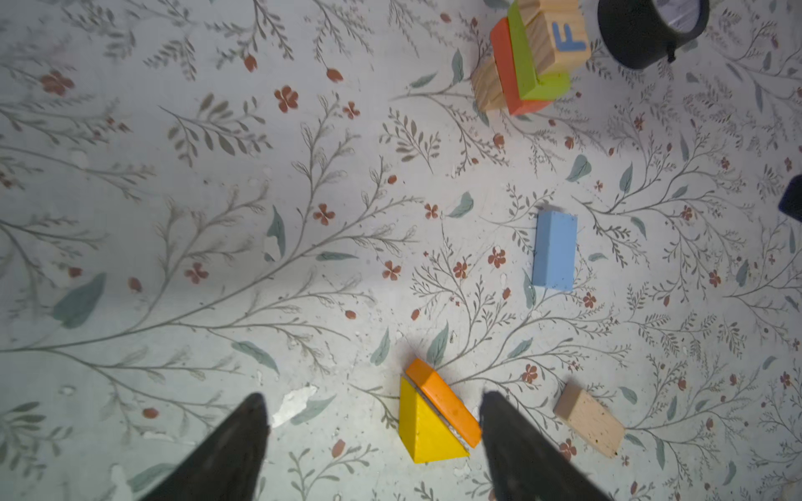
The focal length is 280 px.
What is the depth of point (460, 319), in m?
0.224
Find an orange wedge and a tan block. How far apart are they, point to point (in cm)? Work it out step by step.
Orange wedge: at (445, 401), depth ≈ 18.7 cm
Tan block: at (587, 420), depth ≈ 23.5 cm
Difference across the image ≈ 13.6 cm
Depth difference = 23.5 - 18.7 = 4.8 cm
Total distance = √(difference across the image² + depth difference²) = √(13.6² + 4.8²) = 14.4 cm
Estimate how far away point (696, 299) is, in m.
0.298
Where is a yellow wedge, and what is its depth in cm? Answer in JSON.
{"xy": [422, 428], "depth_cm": 18.1}
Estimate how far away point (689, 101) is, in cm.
31.3
